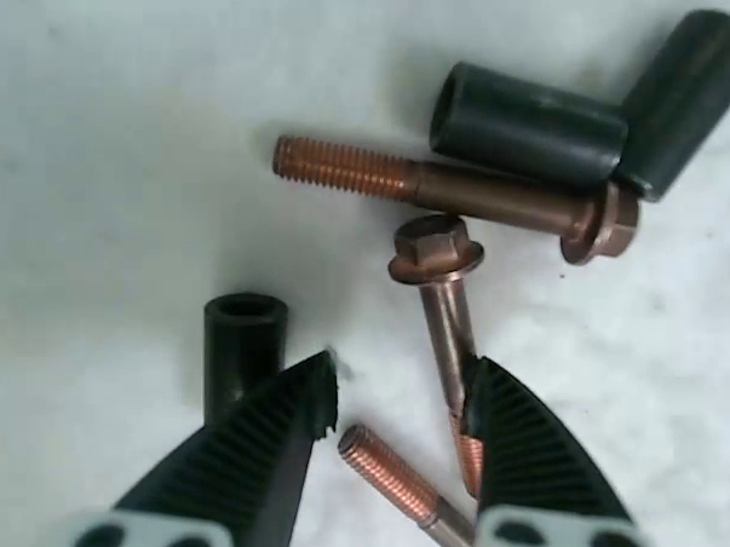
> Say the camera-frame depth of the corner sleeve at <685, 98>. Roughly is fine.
~10 cm
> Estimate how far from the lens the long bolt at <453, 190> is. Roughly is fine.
~11 cm
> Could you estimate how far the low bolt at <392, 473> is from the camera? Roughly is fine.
~13 cm
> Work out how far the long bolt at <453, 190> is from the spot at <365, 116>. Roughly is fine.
~2 cm
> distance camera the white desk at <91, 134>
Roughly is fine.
~11 cm
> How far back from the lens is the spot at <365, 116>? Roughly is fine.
~11 cm
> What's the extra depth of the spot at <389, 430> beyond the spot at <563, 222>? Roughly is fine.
~3 cm
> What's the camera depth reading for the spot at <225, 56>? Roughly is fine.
~11 cm
